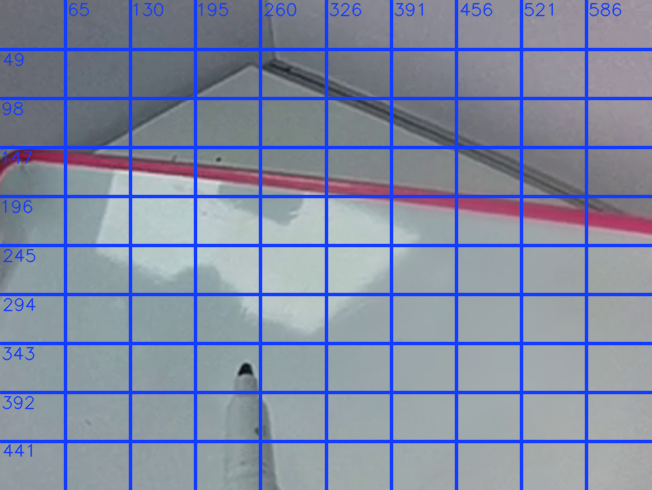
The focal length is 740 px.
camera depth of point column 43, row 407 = 33 centimeters
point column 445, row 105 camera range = 80 centimeters
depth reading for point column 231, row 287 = 29 centimeters
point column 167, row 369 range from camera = 31 centimeters
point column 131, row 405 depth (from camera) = 31 centimeters
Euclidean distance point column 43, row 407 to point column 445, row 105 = 59 centimeters
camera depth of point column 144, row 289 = 30 centimeters
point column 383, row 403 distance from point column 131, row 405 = 11 centimeters
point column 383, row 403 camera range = 28 centimeters
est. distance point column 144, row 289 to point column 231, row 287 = 4 centimeters
